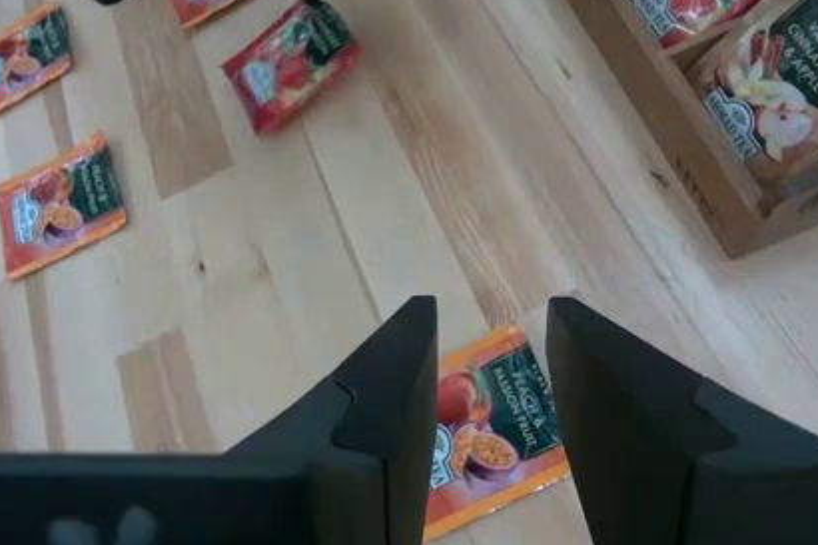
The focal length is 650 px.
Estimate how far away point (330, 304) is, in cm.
31.2
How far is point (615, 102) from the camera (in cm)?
32.3
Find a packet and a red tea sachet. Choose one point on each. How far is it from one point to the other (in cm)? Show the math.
Packet: pixel (58, 204), depth ≈ 36.9 cm
Red tea sachet: pixel (290, 64), depth ≈ 36.7 cm
Difference across the image ≈ 15.5 cm
Depth difference = 36.9 - 36.7 = 0.2 cm
Total distance = √(difference across the image² + depth difference²) = √(15.5² + 0.2²) = 15.5 cm
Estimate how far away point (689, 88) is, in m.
0.27
